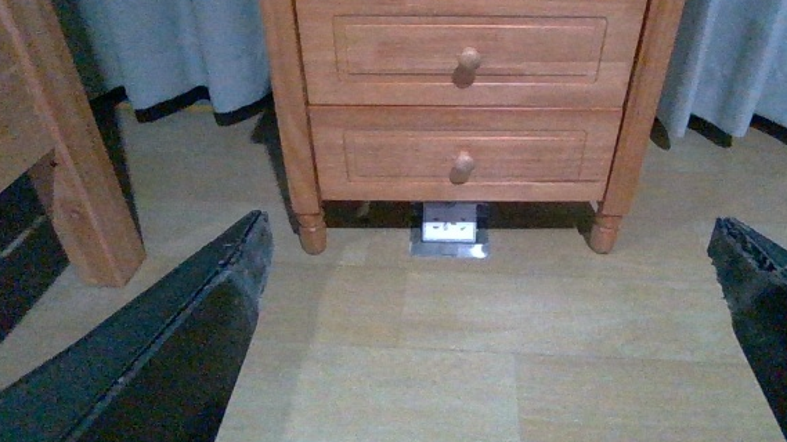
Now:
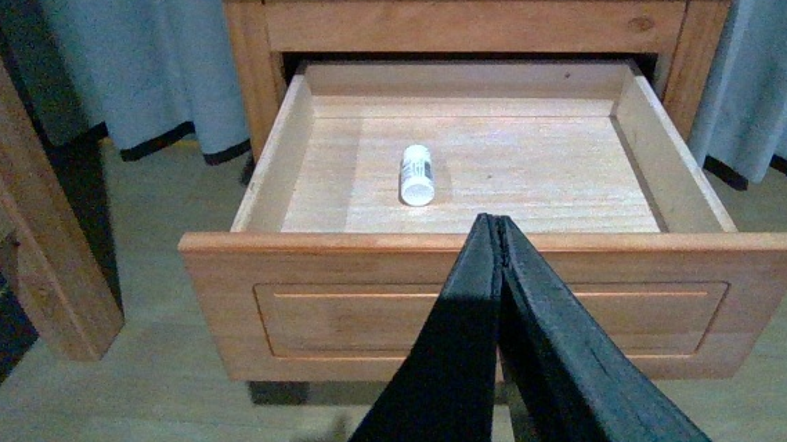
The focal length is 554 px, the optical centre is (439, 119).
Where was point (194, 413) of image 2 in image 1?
hidden
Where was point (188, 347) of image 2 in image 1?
hidden
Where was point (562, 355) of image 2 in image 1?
on the gripper
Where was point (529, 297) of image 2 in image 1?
on the gripper
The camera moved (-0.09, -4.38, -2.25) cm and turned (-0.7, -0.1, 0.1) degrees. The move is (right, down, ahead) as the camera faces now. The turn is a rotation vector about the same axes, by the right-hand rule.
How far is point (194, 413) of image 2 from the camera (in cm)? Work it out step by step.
In image 1: hidden, so can't triangulate
Estimated depth ≈ 62.2 cm
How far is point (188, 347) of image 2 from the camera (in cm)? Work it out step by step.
In image 1: hidden, so can't triangulate
Estimated depth ≈ 69.3 cm
